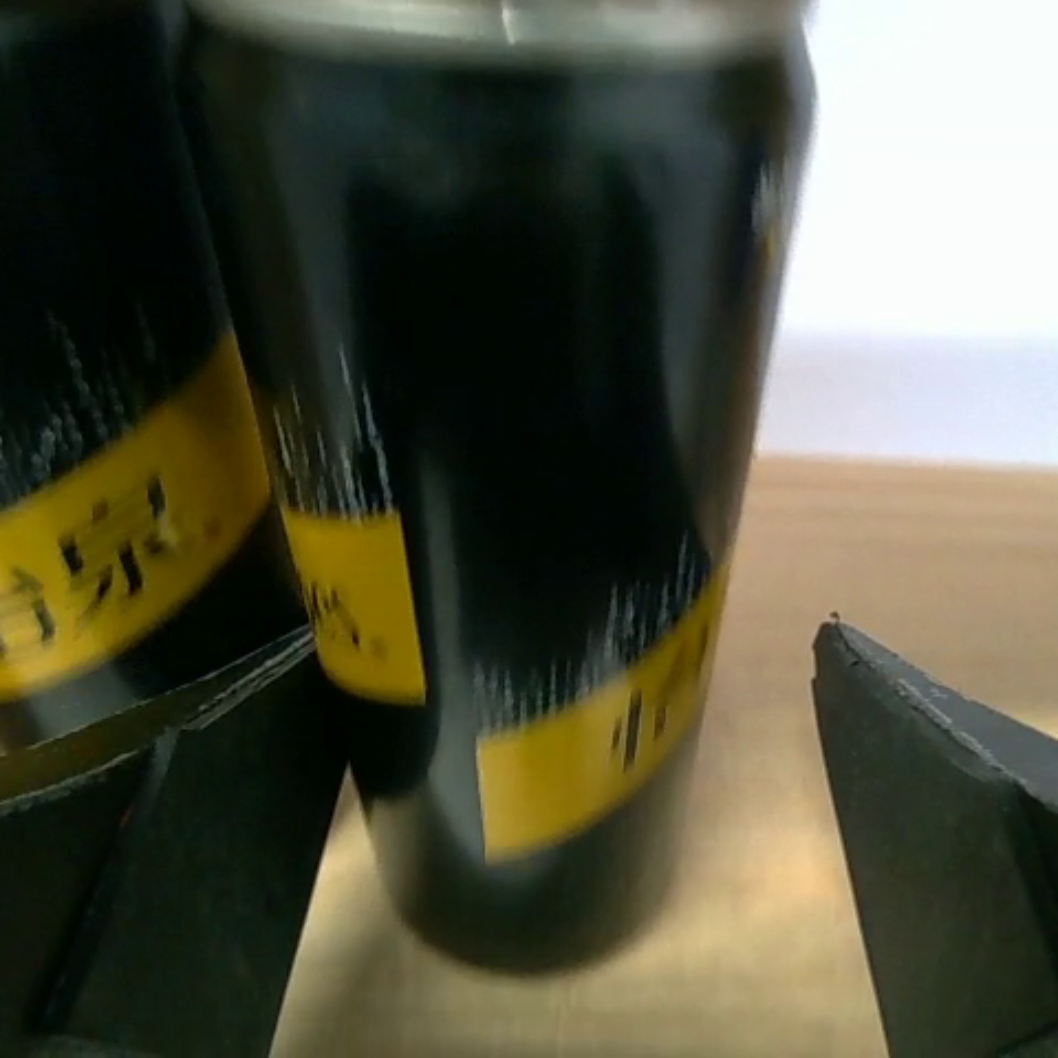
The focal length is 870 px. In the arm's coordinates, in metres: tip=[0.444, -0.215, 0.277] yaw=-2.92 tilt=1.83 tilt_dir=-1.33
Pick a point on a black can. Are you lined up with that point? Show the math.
Black can: at (501, 232)
Going straight down, the gripper lands at: (573, 807)
Error right in the image ≈ -0.010 m
Error up in the image ≈ -0.044 m (measured in the arm's xy plane; from this camera angle, the point appears above the landing spot)
Image right, in the arm's axes = (cos(yaw), sin(yaw)) = (cos(-2.92), sin(-2.92)) = (-0.976, -0.220)
Image up, in the arm's axes = (-sin(yaw), cos(yaw)) = (0.220, -0.976)
Move = error right × image right + error up × image up = -0.010 × (-0.976, -0.220) + (-0.044) × (0.220, -0.976) = (0.000, 0.045) m
New position = tip + move = (0.444, -0.215) + (0.000, 0.045) = (0.444, -0.170) m
Length of the move = √(0.000² + 0.045²) = 0.045 m
Lined up (within 0.02 m)? 0.045 ≥ 0.02, so no
